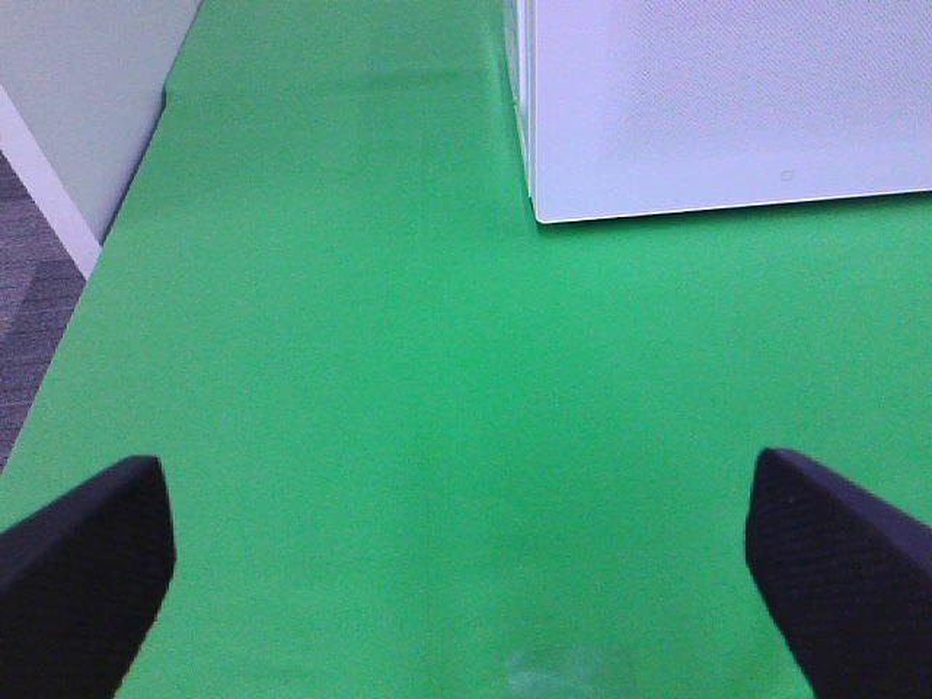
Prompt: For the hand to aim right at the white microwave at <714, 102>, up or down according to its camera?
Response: up

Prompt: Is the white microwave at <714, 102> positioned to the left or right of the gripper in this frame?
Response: right

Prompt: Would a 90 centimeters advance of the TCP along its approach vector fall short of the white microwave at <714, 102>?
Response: nope

